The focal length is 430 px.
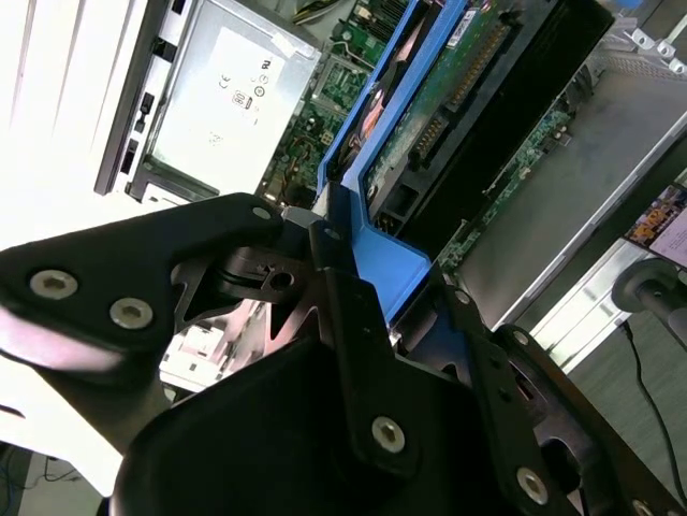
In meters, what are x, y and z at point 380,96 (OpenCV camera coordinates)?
(0.019, -0.077, 0.205)

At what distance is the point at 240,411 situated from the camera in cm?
6.4

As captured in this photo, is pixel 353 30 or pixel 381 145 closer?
pixel 381 145

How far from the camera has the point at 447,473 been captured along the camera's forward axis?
69mm

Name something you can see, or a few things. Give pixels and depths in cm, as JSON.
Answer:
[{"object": "disk", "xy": [471, 96], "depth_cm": 12.1}]

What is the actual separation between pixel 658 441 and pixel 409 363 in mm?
2538

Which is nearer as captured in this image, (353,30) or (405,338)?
(405,338)

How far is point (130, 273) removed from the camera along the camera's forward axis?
7.4 centimetres

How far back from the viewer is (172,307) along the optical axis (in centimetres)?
7.3

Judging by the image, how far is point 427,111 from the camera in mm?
131

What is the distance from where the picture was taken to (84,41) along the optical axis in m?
0.25

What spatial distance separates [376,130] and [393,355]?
109mm

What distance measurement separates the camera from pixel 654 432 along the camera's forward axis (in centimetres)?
194.4

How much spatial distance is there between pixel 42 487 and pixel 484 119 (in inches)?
93.59

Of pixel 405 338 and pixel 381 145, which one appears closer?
pixel 405 338

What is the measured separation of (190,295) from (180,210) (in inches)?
0.75

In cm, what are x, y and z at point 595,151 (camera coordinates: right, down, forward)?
(22.9, -9.4, 38.0)

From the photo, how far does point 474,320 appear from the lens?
0.12m
